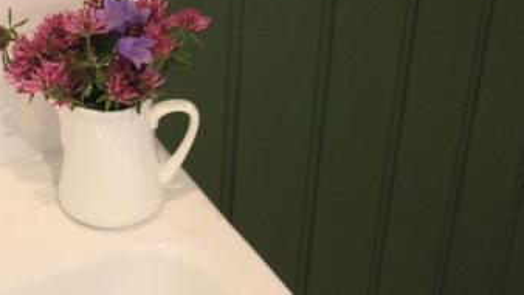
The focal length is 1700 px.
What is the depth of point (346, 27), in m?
1.44
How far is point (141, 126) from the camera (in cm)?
122.5
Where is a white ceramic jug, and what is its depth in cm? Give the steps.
Pixel: (118, 163)
Endpoints: (65, 211), (189, 101)
Apparent span = √((189 - 65)² + (211 - 101)²) = 166 px
True span ≈ 12.0 cm
Depth = focal length · true span / apparent span = 1700 · 12.0 / 166 = 122.9 cm
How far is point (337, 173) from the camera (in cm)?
151.9
